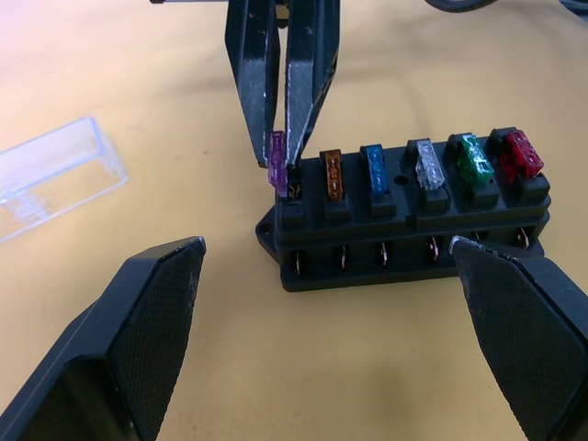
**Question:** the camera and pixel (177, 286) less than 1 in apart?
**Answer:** No.

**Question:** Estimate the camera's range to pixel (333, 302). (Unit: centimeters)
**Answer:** 13.3 cm.

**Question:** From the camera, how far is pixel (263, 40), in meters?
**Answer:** 0.105 m.

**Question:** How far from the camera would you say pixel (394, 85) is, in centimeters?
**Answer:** 20.0 cm.

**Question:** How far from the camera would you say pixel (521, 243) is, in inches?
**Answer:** 4.9 in.

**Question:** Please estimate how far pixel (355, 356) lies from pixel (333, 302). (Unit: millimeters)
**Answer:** 21 mm.

